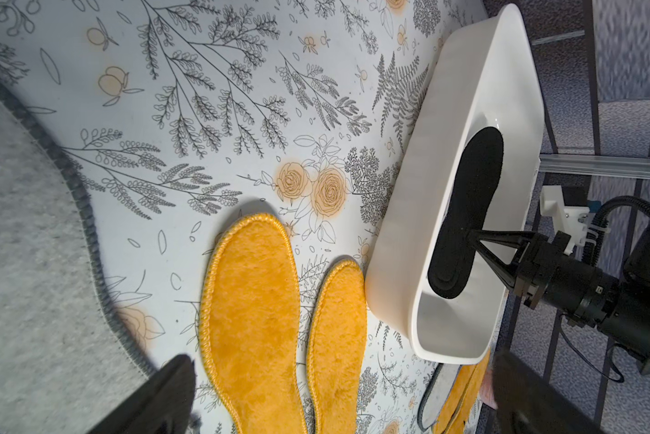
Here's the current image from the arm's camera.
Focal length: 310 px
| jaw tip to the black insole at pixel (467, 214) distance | 38.1cm |
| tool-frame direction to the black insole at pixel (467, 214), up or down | down |
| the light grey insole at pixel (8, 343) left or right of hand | left |
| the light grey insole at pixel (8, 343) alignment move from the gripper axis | left: 14.1cm, down: 2.4cm |
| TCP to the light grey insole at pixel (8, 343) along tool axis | 2.7cm |
